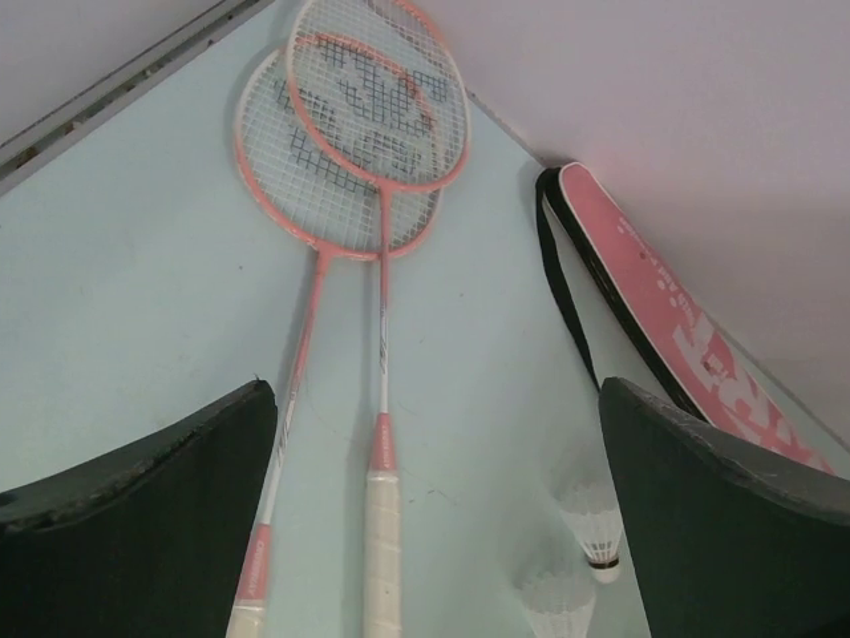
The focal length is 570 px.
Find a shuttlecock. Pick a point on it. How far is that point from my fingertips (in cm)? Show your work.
Where the fingertips would meet: at (431, 388), depth ≈ 14.9 cm
Shuttlecock: at (559, 594), depth ≈ 44.5 cm
Forward = object depth − fingertip depth = 44.5 − 14.9 = 29.6 cm
Right of the fingertips ≈ 9.5 cm
Down from the fingertips ≈ 19.7 cm
Total distance = √(forward² + right² + down²) = √(29.6² + 9.5² + 19.7²) = 36.8 cm
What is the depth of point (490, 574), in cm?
45.7
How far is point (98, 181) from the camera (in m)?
0.406
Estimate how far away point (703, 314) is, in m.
0.693
